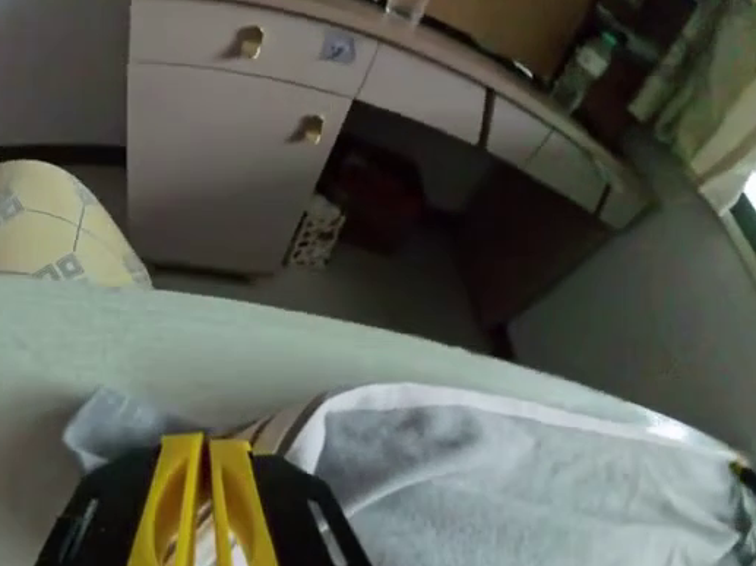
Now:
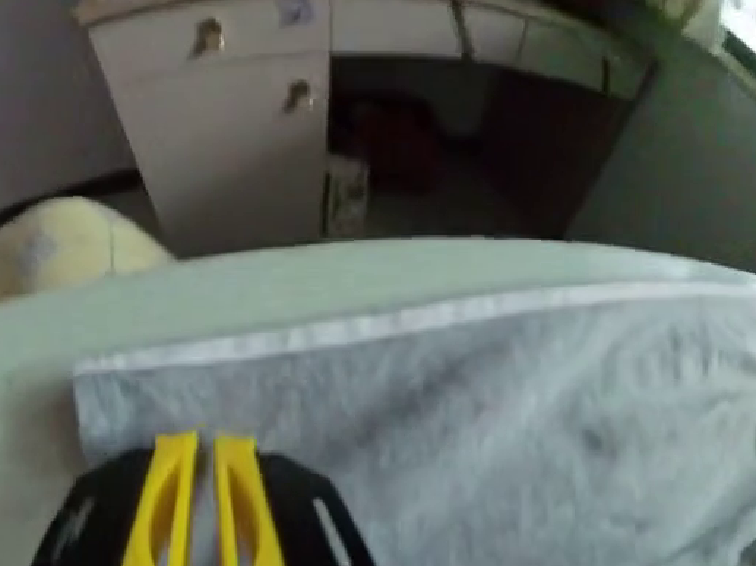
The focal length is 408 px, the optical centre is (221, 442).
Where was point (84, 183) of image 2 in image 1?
[63, 147]
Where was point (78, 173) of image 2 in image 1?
[62, 135]
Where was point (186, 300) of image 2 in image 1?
[164, 331]
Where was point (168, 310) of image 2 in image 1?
[142, 338]
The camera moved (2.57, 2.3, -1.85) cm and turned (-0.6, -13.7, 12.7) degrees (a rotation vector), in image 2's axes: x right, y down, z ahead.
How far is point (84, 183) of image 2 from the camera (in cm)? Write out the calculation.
In image 1: (63, 147)
Lens distortion: too large to triangulate
Depth by eye ≈ 119.9 cm
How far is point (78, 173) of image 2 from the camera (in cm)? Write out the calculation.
In image 1: (62, 135)
Lens distortion: too large to triangulate
Depth by eye ≈ 114.8 cm
